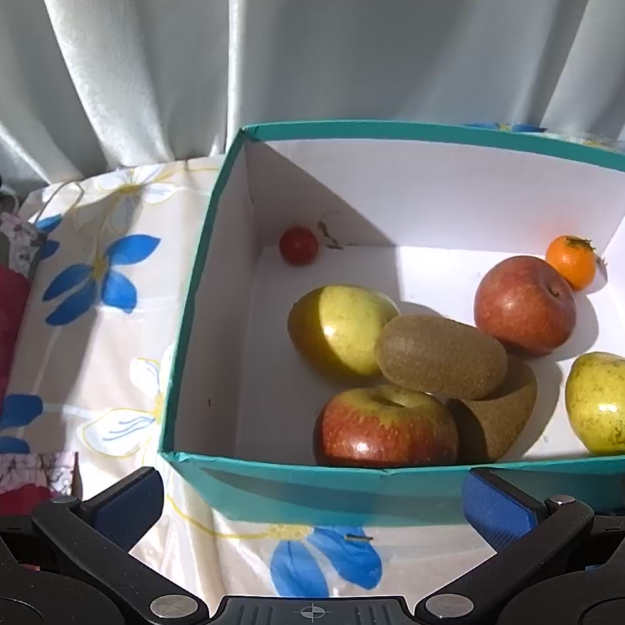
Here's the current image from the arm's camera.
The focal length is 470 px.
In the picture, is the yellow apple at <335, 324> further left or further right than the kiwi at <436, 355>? Left.
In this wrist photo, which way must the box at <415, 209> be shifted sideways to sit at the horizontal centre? Left.
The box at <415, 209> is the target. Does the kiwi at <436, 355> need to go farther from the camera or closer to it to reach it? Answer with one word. Farther.
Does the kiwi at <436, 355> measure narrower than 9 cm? Yes.
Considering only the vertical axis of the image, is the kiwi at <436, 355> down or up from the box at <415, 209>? Down.
